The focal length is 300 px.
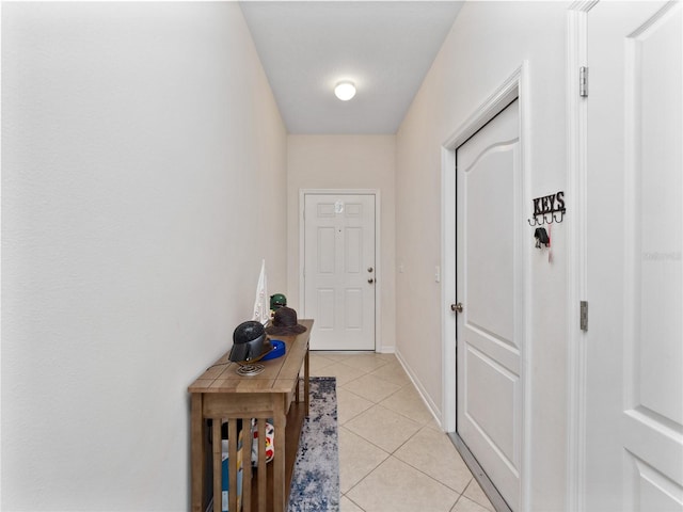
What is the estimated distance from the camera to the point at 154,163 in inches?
36.2

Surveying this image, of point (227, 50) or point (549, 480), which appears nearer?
point (549, 480)

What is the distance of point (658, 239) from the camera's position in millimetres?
756

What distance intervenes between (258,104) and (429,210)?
1.50 metres

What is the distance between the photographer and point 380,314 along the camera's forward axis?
3.71 meters

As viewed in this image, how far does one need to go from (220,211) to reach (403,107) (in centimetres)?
231

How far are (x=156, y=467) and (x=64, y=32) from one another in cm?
115

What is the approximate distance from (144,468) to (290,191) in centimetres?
312

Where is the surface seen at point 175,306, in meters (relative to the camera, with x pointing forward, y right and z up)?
(1.04, -0.57, -0.17)

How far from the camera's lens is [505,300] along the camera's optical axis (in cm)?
144

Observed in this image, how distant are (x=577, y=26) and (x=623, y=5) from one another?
141 millimetres

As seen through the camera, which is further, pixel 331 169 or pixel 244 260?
pixel 331 169

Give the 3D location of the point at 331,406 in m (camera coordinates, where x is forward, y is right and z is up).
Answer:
(2.35, -0.08, -1.17)

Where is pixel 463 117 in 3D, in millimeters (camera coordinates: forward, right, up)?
(1746, 705, 797)

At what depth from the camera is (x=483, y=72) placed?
4.99 feet

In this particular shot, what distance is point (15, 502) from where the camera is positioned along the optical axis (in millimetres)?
534

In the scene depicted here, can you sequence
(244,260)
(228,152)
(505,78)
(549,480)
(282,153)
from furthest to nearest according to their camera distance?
(282,153) > (244,260) > (228,152) > (505,78) > (549,480)

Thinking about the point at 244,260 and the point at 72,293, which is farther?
the point at 244,260

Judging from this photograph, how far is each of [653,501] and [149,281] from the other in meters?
1.48

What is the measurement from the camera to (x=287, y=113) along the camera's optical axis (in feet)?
10.3

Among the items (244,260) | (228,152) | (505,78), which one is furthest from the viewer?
(244,260)

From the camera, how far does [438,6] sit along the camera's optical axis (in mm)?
1762

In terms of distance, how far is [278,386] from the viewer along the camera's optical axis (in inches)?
43.8
